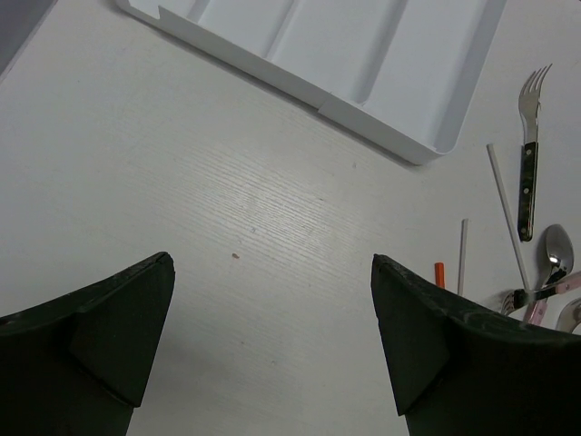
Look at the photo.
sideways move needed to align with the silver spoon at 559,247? right 32.0cm
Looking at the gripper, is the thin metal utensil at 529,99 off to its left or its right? right
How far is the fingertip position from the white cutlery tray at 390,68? 32.4cm
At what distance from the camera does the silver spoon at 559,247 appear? 40.3cm
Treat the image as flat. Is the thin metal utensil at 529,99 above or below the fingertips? above
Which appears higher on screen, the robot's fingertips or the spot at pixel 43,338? the robot's fingertips
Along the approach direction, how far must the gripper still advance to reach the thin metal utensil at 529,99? 30.4cm
